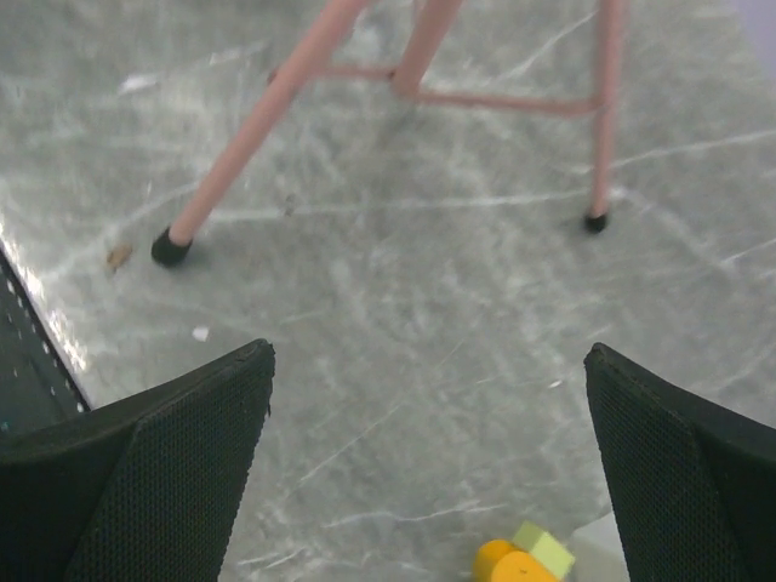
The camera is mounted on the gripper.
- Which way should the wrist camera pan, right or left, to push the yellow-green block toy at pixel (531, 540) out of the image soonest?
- Left.
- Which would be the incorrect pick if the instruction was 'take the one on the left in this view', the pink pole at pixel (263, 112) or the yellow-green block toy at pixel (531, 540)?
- The yellow-green block toy.
